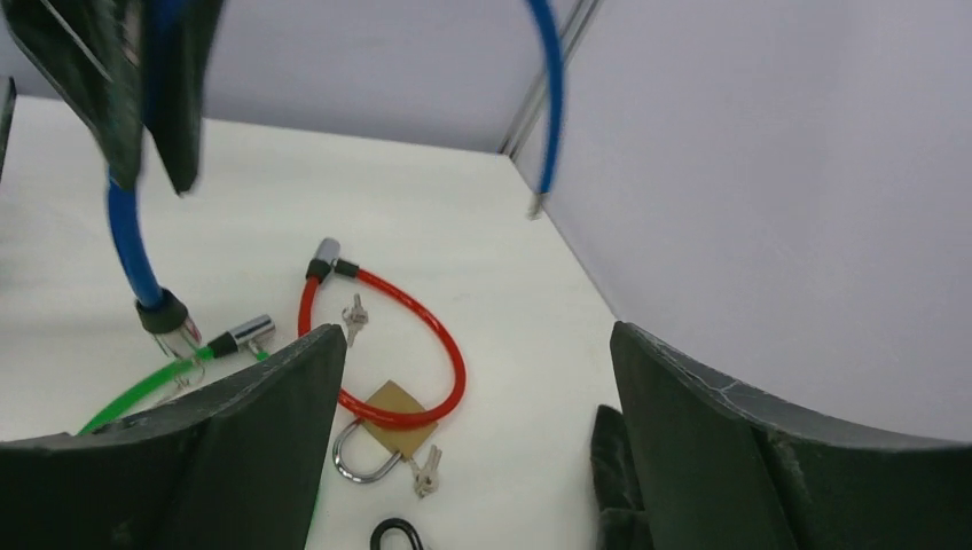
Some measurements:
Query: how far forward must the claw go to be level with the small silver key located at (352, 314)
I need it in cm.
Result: Projected onto the approach axis, the distance from the fingertips to the small silver key located at (352, 314) comes to 23.1 cm.
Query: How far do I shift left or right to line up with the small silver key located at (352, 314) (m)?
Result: To be in line with the small silver key located at (352, 314), the fingertips should slide 0.143 m left.
